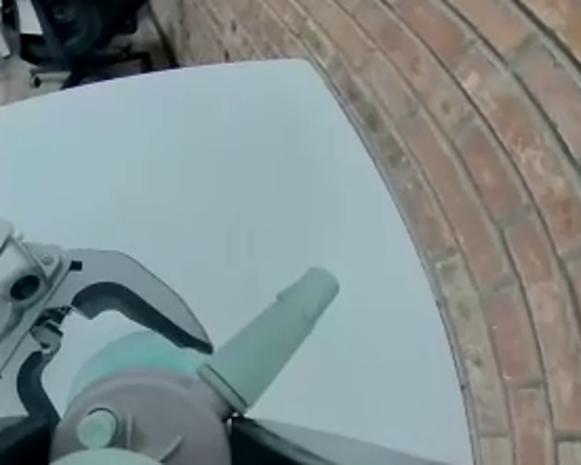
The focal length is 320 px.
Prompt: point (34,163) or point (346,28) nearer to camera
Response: point (34,163)

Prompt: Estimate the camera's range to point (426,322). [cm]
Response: 46.3

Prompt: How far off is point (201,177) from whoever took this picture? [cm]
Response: 43.1

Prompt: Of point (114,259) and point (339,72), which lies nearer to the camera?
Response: point (114,259)

